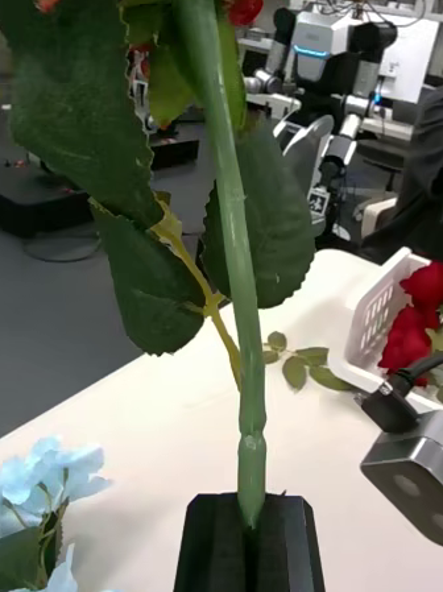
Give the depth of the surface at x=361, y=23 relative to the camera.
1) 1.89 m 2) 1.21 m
1)
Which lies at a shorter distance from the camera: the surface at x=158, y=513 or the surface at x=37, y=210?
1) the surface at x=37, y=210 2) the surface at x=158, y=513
2)
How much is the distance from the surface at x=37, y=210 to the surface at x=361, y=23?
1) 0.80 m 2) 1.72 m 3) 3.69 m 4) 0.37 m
2)
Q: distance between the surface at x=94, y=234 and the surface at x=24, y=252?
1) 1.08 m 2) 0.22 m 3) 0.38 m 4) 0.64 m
3)
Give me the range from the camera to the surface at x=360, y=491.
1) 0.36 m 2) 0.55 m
2)
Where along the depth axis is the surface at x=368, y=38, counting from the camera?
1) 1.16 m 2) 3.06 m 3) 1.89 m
3)
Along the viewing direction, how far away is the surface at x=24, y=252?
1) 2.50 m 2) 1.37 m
1)
